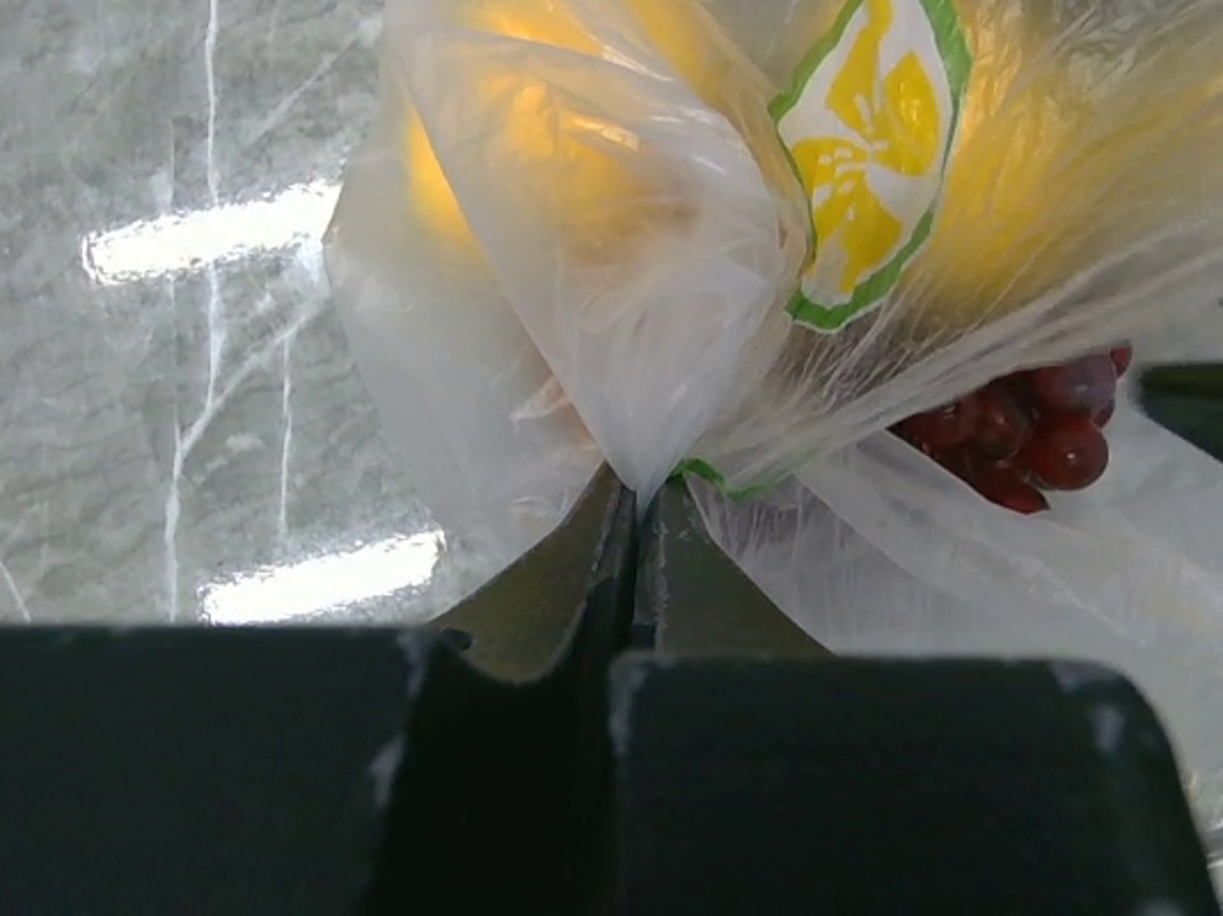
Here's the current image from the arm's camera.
Since the red fruit located at (1066,456) won't move, the bag located at (811,127) must go to the right in the image to meet it.
The vertical direction in the picture that takes the red fruit located at (1066,456) to the bag located at (811,127) is up.
